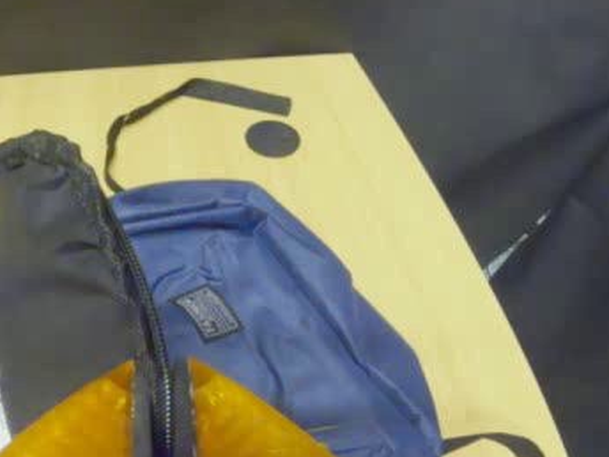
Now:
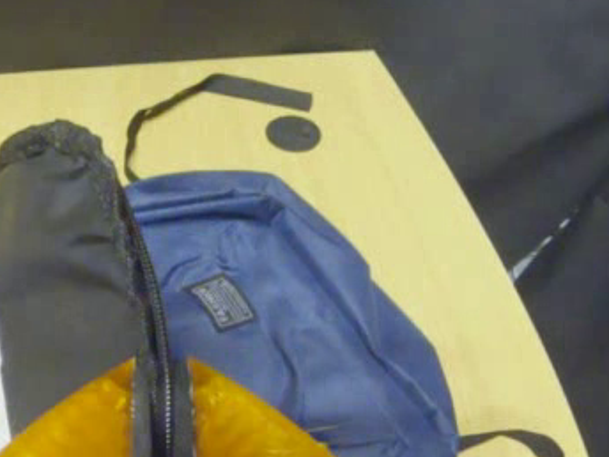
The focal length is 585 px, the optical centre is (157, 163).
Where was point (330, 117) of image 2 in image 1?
[308, 122]
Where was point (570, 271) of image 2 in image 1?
[545, 271]
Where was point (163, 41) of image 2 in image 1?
[142, 45]
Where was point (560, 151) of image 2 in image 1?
[535, 152]
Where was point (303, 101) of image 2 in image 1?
[282, 106]
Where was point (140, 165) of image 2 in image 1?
[121, 173]
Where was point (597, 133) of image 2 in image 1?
[573, 135]
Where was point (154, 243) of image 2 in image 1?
[141, 251]
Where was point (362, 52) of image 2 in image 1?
[340, 55]
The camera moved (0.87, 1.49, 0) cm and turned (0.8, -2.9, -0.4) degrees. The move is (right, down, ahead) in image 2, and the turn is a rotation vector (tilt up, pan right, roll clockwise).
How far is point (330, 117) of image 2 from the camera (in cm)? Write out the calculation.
Same point in image 1: (308, 122)
Lens distortion: too large to triangulate
Depth ~ 60.7 cm
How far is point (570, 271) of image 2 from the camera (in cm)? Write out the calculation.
Same point in image 1: (545, 271)
Lens distortion: too large to triangulate
Depth ~ 72.1 cm
